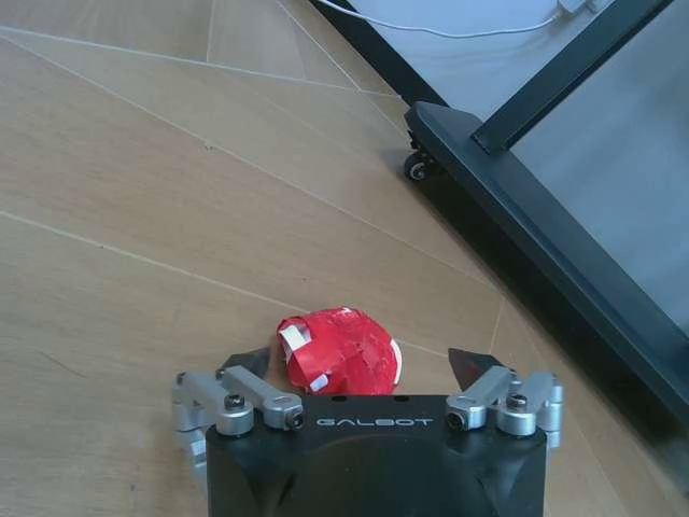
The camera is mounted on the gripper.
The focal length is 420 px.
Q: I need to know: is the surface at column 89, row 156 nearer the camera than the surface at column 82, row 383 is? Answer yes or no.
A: no
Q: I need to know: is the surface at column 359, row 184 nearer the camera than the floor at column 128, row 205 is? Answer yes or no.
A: no
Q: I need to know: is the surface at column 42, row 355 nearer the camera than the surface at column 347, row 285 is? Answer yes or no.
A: yes
